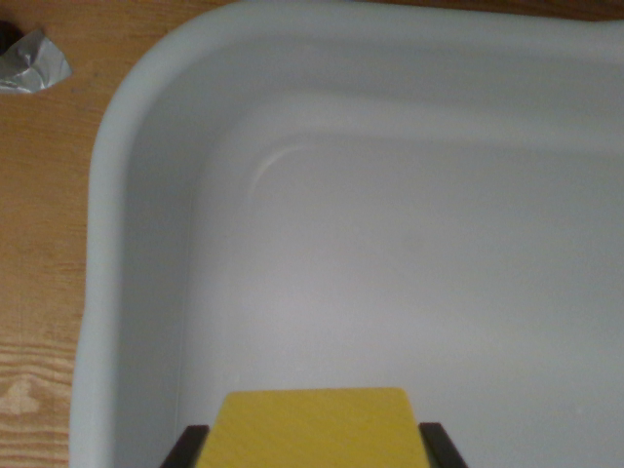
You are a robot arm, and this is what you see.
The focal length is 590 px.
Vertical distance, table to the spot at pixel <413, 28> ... 111 mm
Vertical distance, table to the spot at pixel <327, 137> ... 0 mm
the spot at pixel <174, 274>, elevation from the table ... 38 mm
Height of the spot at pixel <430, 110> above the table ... 0 mm
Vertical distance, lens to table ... 396 mm
